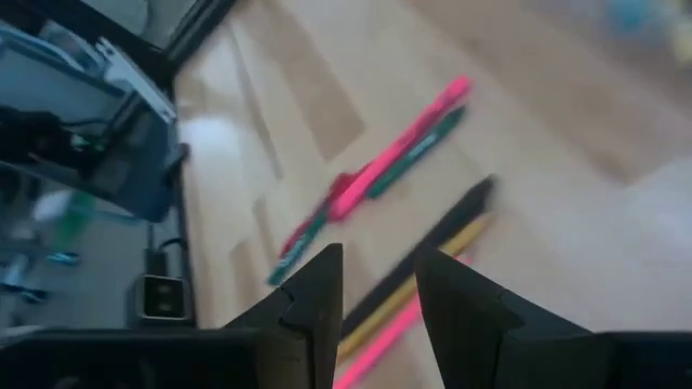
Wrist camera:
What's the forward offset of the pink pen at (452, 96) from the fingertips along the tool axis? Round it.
0.16 m
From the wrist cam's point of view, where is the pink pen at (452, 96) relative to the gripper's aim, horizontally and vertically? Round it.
right 0.06 m, up 0.04 m
